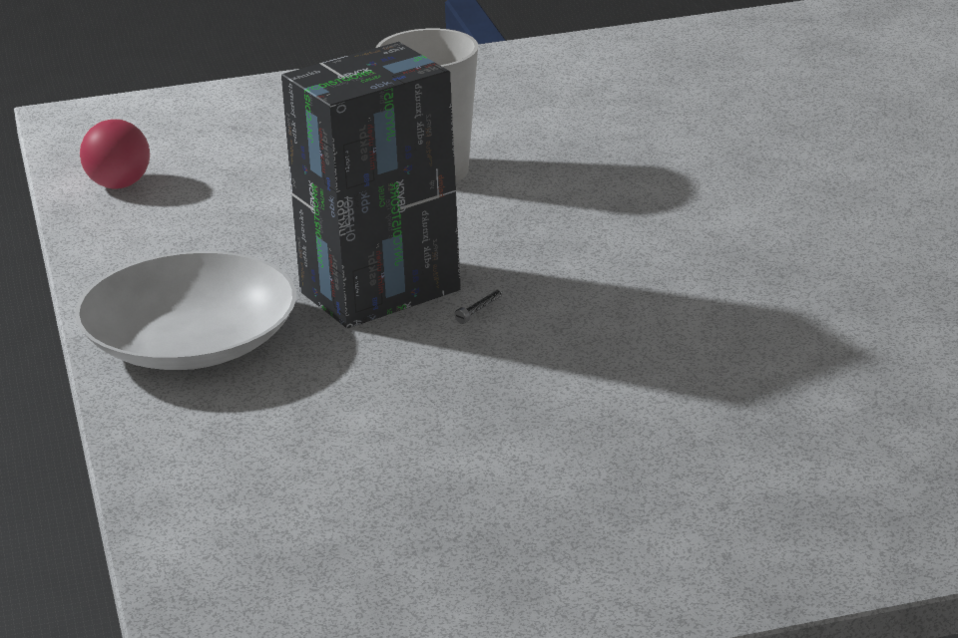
Q1. how wide the ball is (feet)?
A1. 0.2 ft or so.

Q2. longest dimension the box
[feet]
A2. About 0.6 ft.

Q3. Could you tell me the width of the box (feet)?
A3. Looks like 0.4 ft.

Q4. Distance of the bowl from the lens (feet)?
A4. 5.5 ft or so.

